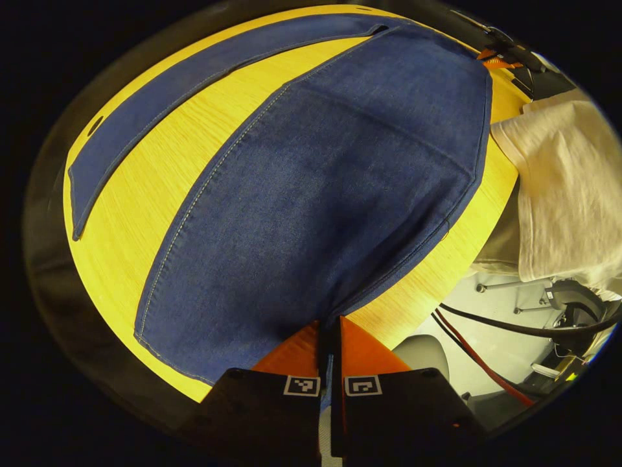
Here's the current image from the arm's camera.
* **distance camera to the surface at (220, 109) (centimetres):** 15
* **distance from camera to the surface at (273, 179) (centimetres):** 15
* **depth of the surface at (466, 122) (centimetres):** 15
